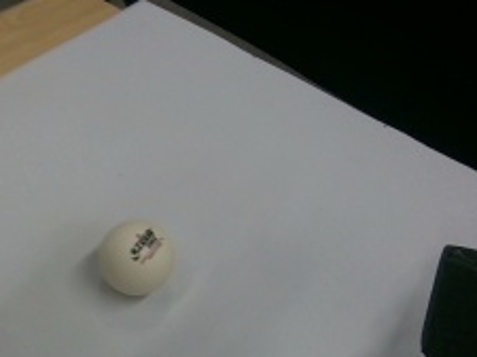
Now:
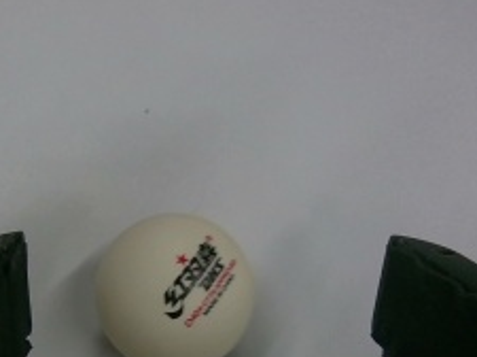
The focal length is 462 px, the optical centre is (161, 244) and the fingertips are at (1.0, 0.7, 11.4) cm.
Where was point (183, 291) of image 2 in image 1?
[139, 248]
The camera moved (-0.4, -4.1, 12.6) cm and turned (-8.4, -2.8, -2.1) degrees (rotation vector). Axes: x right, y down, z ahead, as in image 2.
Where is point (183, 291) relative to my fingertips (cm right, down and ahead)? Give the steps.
In image 1: (139, 248)
Lens distortion: small
Corrected for the turn = (139, 248) rotated by (8.4, 2.8, 2.1) degrees = (163, 179)
Parallax in y = 179 - 291 = -112 px
Pixels from centre = 179 - 244 = -65 px
Depth = (focal length * move down - pixels from centre * move ahead) / parallax = (462 * (-4.1) - (-65) * 12.6) / (-112) = (-1894.2 - (-819)) / (-112) = -1075.2 / (-112) = 9.6 cm
Right of the camera = (x - centre x) * depth / focal length = (183 - 161) * 9.6 / 462 = 0.5 cm
Down from the camera = (y - centre y) * depth / focal length = (291 - 244) * 9.6 / 462 = 1.0 cm
Offset = (right, down, depth) - fingertips = (0.5, 1.0, 9.6) - (1.0, 0.7, 11.4) = (-0.5, 0.3, -1.8) cm
Would closing now pinch that exact spot? yes
